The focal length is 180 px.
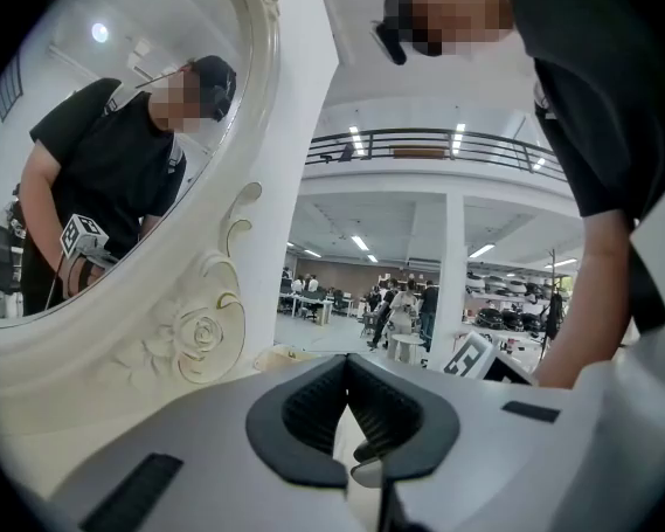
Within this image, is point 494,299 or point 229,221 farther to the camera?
point 494,299

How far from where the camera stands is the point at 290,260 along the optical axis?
16.373 feet

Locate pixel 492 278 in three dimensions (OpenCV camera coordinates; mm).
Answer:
(2080, 148, 1774)

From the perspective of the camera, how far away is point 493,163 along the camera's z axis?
78.29 inches

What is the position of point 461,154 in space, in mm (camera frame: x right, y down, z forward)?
(2049, -1855, 2189)

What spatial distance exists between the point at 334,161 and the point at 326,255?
9.023 ft

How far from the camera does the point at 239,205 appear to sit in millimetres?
235

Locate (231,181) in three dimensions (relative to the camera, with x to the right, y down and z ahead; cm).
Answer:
(-13.5, -11.3, 21.0)

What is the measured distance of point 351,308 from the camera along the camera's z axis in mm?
4903

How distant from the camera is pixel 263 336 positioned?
1.203ft

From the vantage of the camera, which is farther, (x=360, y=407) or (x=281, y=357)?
(x=281, y=357)

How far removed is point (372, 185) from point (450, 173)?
1075mm

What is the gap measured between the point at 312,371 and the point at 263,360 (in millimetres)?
350

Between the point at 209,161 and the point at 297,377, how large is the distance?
266 mm

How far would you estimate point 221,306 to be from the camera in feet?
0.742

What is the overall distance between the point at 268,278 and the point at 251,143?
25.8 cm

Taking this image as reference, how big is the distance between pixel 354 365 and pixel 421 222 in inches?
135.33

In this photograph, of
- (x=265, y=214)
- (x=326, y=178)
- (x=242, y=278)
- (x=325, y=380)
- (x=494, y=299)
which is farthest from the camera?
(x=326, y=178)

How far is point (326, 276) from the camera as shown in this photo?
513.0 cm

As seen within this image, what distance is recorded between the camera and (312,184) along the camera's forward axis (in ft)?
8.717

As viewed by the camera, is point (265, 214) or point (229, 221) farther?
point (265, 214)

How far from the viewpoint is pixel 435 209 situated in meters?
2.418

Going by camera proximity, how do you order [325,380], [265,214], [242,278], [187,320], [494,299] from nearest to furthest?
1. [325,380]
2. [187,320]
3. [242,278]
4. [265,214]
5. [494,299]
